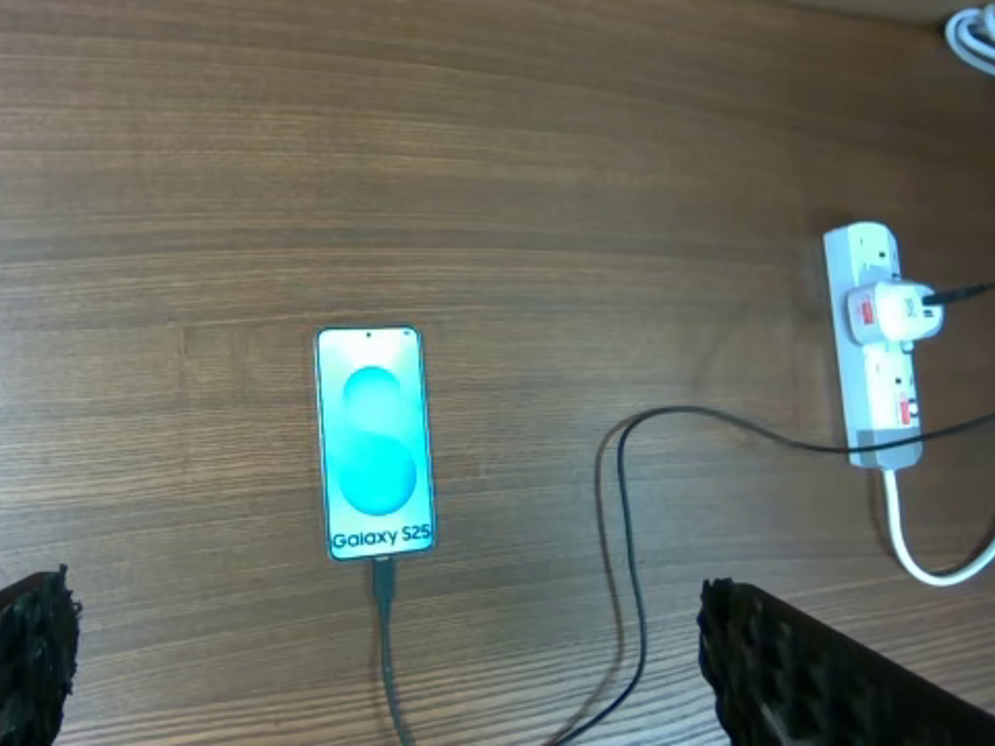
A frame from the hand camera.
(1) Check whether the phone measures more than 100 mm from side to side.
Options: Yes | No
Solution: No
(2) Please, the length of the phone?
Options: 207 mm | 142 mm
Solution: 142 mm
